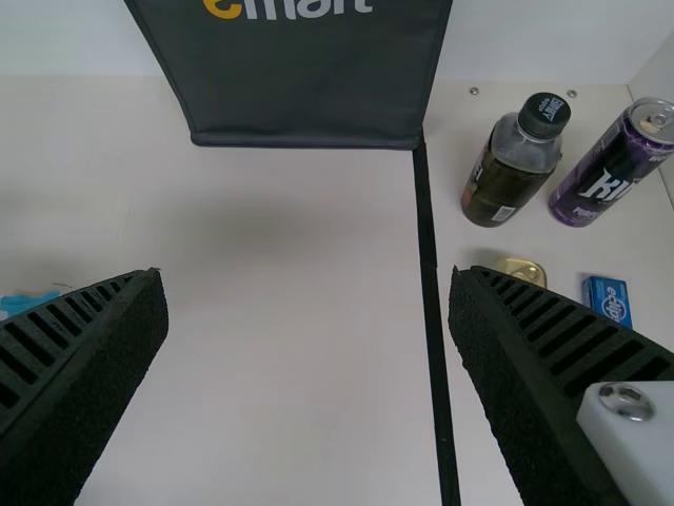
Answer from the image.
The spot at (205, 405) sits 41 centimeters from the camera.
The distance between the camera and the spot at (183, 415) comes out to 41 centimeters.
From the lens, the spot at (358, 335) is about 44 centimeters away.
In this image, the depth of the spot at (14, 352) is roughly 7 centimeters.
The distance between the camera and the spot at (260, 393) comes out to 42 centimeters.
